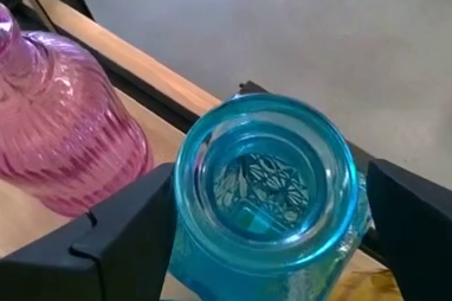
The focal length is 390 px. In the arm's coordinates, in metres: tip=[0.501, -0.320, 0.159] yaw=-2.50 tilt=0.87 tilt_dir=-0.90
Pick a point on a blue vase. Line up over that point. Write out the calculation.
Blue vase: pixel (265, 193)
Where the gripper would land: (275, 179)
Error right in the picture ~ -0.003 m
Error up in the picture ~ -0.004 m
Picture right, in the arm's axes = (cos(yaw), sin(yaw)) = (cos(-2.50), sin(-2.50)) = (-0.801, -0.598)
Picture up, in the arm's axes = (-sin(yaw), cos(yaw)) = (0.598, -0.801)
Move = error right * picture right + error up * picture up = -0.003 * (-0.801, -0.598) + (-0.004) * (0.598, -0.801) = (0.000, 0.005) m
New position = tip + move = (0.501, -0.320) + (0.000, 0.005) = (0.501, -0.315) m
Distance to move = sqrt(0.000**2 + 0.005**2) = 0.005 m
Lined up before moving (within 0.02 m)? 0.005 < 0.02, so yes
